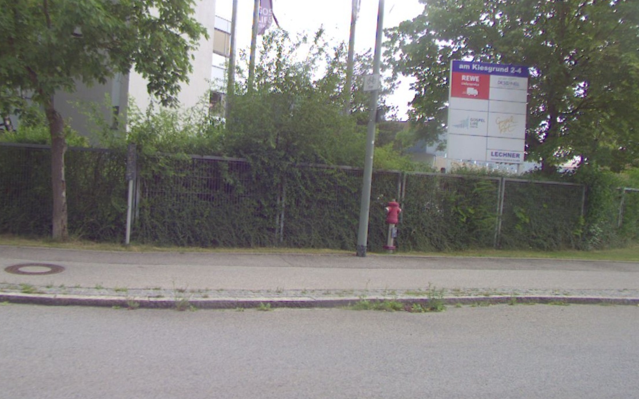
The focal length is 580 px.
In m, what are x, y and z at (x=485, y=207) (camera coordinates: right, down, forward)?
(3.76, 0.18, 14.14)

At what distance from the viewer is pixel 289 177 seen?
11.5m

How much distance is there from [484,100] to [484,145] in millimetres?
1093

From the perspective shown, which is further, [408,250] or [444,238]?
[444,238]

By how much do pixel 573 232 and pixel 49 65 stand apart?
13.2m

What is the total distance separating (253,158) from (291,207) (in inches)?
50.5

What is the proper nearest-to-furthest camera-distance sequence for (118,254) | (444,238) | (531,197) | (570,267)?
1. (118,254)
2. (570,267)
3. (444,238)
4. (531,197)

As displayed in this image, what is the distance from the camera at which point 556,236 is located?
15552mm

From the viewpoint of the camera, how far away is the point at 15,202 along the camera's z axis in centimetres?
1018

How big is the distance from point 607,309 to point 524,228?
6.84 metres

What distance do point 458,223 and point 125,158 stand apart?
7.83 m

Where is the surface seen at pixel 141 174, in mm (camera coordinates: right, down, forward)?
(-3192, -426, 10019)

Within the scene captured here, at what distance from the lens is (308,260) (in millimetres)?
9680

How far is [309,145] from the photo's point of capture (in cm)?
1139

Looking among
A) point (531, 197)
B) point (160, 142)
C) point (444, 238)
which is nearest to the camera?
point (160, 142)

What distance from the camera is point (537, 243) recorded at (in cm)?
1531

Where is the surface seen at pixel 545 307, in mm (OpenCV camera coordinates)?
(2886, 1355, 8113)

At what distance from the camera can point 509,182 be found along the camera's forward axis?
1476 cm

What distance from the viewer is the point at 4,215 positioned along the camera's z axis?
10.0m

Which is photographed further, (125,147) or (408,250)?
(408,250)

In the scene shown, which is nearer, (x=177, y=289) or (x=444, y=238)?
(x=177, y=289)

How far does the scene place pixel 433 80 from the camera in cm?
1633

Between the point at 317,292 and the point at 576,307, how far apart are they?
3539 mm
